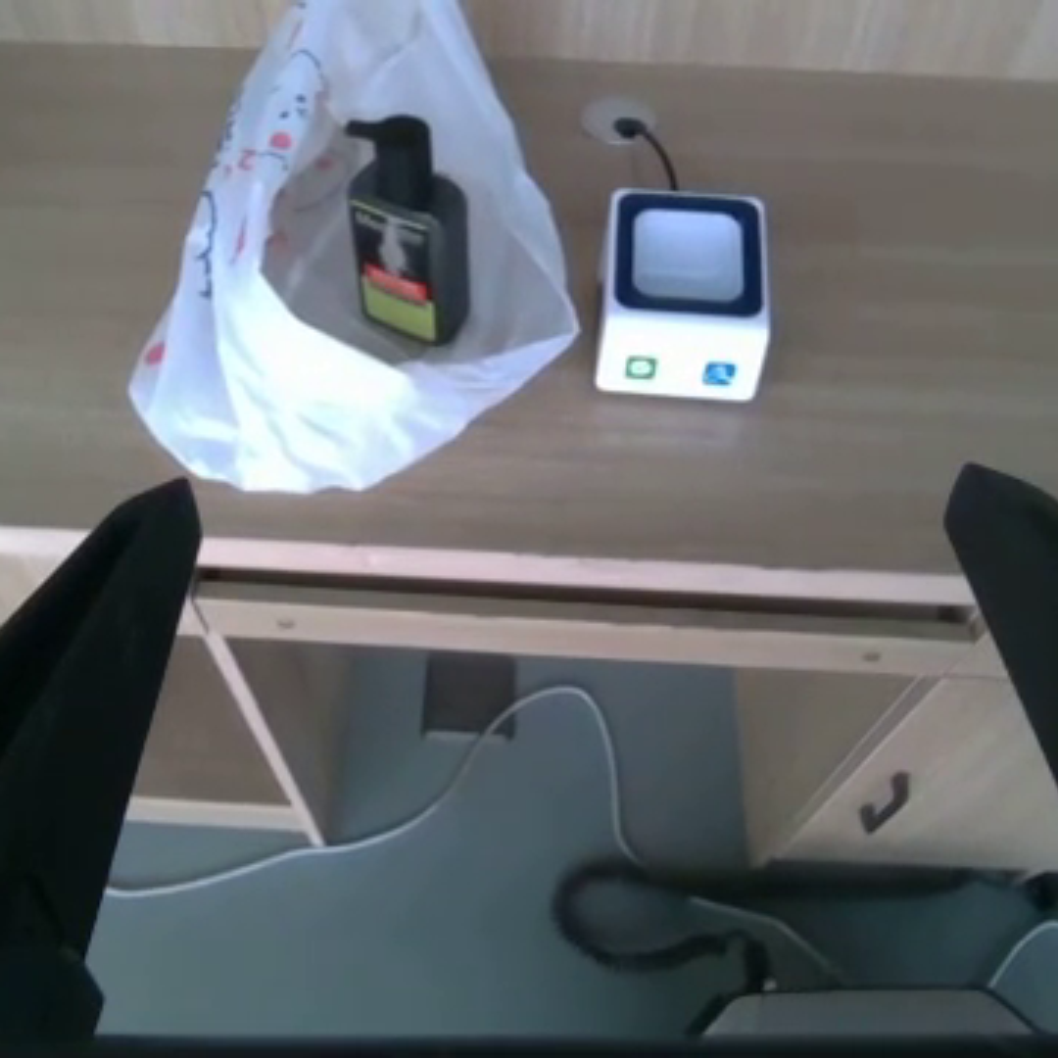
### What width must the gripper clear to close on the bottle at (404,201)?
About 6.6 centimetres

